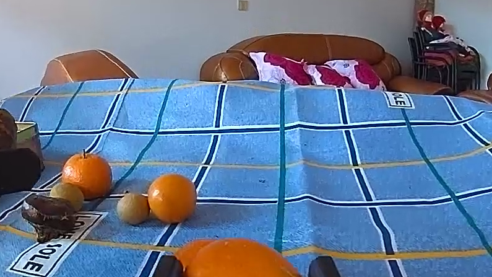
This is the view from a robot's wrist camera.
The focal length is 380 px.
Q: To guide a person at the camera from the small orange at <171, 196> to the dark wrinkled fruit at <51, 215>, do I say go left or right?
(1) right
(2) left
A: 2
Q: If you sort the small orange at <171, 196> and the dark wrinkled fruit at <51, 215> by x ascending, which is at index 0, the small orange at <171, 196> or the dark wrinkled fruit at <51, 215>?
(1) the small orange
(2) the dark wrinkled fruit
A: 2
